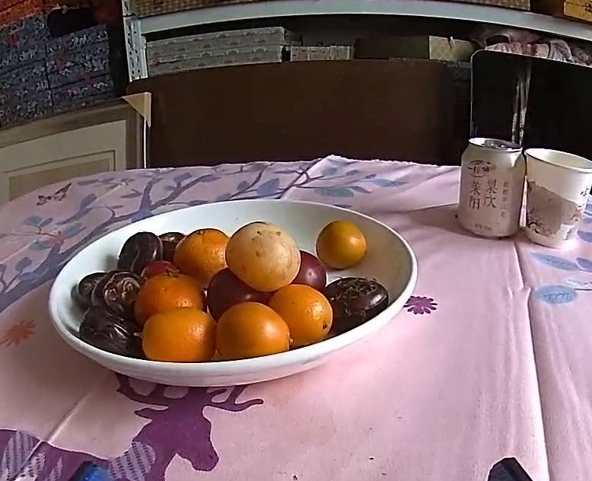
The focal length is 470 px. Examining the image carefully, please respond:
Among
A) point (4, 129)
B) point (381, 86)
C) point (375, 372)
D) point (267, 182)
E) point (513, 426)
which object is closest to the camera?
point (513, 426)

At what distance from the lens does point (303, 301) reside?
253 millimetres

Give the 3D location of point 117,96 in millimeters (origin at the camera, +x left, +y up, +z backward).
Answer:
(550, 473, -1357)

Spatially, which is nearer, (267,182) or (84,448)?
(84,448)

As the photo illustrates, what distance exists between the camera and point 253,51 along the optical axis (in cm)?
124.3

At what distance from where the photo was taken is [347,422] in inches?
8.77

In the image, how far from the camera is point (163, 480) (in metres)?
0.19

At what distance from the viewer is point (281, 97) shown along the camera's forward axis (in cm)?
122.3

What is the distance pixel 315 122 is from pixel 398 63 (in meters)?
0.27

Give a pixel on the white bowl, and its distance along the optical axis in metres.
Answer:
[386,249], 0.353 metres

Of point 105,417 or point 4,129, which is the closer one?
point 105,417

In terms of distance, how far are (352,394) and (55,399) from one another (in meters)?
0.18

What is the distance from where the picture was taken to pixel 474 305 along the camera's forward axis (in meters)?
0.32

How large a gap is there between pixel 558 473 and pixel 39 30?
67.30 inches

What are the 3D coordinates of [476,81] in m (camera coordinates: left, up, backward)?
(-0.431, 0.404, -1.045)

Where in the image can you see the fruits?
(223, 294)

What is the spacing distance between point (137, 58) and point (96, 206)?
872 mm

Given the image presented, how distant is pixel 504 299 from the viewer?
1.057ft

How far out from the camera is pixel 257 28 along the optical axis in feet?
3.99
